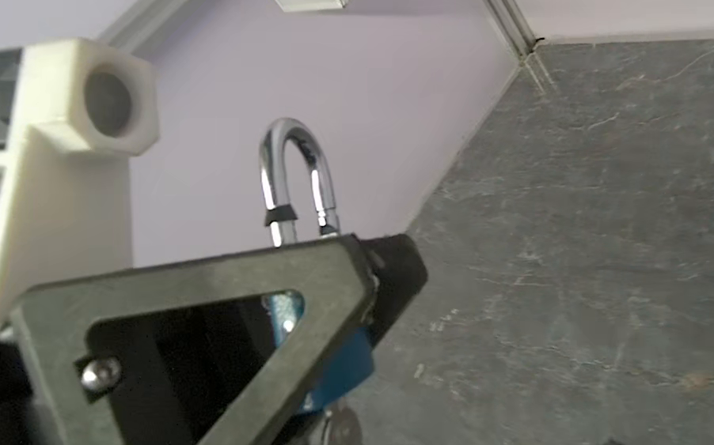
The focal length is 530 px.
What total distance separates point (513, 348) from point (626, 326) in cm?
10.9

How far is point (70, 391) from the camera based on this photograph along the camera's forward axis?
134mm

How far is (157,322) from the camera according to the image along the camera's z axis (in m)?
0.165

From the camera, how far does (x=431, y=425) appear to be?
52.0 centimetres

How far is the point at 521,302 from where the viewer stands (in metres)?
0.526

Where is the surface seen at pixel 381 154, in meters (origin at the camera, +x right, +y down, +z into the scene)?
(0.041, -0.092, 0.756)

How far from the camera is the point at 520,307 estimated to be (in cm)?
52.2

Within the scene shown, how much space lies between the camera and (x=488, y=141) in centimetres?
71.5

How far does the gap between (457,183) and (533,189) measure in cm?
12.7

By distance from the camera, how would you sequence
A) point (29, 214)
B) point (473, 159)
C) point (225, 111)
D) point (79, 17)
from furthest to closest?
1. point (473, 159)
2. point (225, 111)
3. point (79, 17)
4. point (29, 214)

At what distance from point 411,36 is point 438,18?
2.21 inches

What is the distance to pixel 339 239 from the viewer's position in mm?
125

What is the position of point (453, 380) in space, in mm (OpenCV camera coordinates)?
(99, 145, 533)

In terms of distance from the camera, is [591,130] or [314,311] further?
[591,130]

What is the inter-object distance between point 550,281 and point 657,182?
143 mm

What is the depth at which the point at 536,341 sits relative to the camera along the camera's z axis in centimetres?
48.8

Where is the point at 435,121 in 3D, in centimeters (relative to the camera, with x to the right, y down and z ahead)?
(12.3, -14.4, 78.6)

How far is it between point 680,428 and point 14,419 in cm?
39.5

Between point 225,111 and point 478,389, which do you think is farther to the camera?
point 225,111

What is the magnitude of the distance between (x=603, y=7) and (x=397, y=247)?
659 mm

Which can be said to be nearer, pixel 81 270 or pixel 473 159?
pixel 81 270

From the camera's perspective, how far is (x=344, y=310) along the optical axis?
124 millimetres

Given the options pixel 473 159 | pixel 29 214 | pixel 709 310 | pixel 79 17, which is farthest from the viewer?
pixel 473 159
